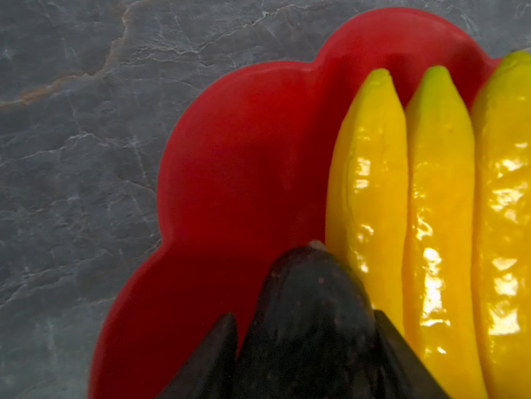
end effector lateral offset to the red scalloped fruit bowl seen at x=245, y=161: left: 0.8 inches
range to the dark avocado seen at x=313, y=304 from gripper tips: 1.1 inches
TCP to the red scalloped fruit bowl seen at x=245, y=161 along tool axis: 1.6 inches
